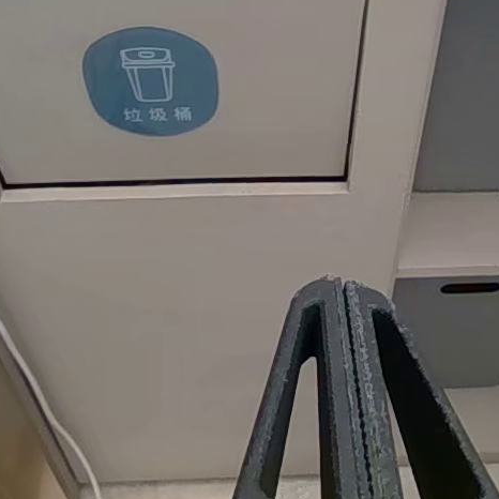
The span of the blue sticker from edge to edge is 0.098 meters.
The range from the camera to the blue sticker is 0.512 meters.
